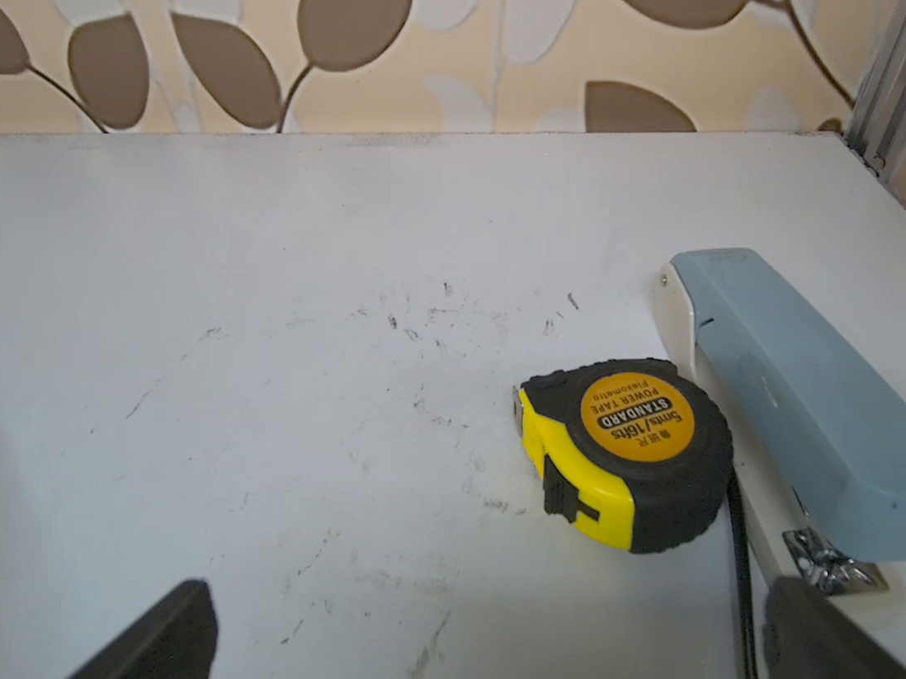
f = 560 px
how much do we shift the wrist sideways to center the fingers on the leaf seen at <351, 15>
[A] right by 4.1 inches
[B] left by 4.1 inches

[B]

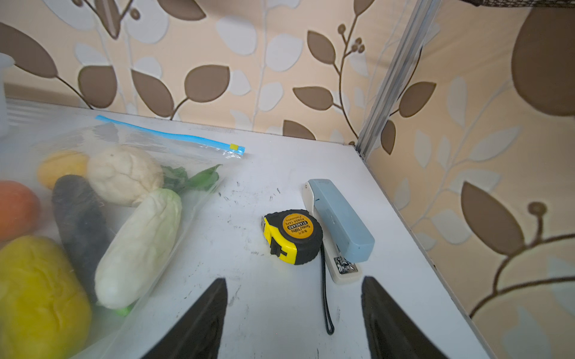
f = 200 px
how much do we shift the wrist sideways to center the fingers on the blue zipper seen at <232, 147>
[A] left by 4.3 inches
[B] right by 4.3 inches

[A]

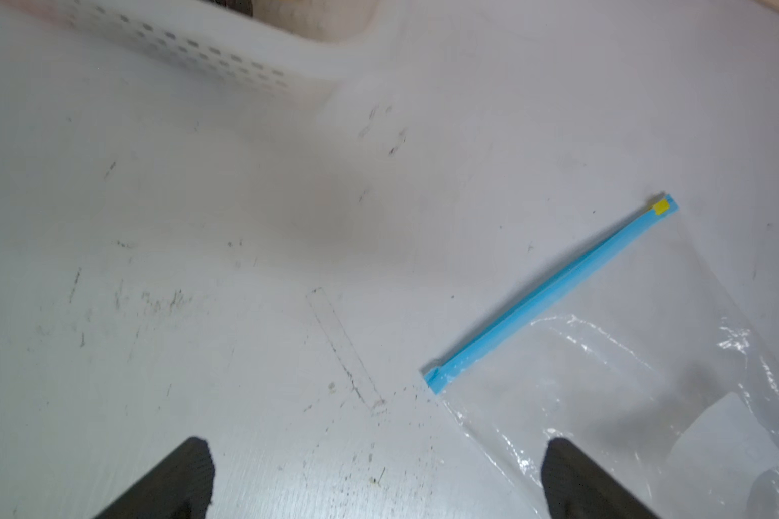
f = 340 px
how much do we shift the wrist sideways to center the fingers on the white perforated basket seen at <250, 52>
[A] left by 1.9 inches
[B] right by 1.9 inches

[A]

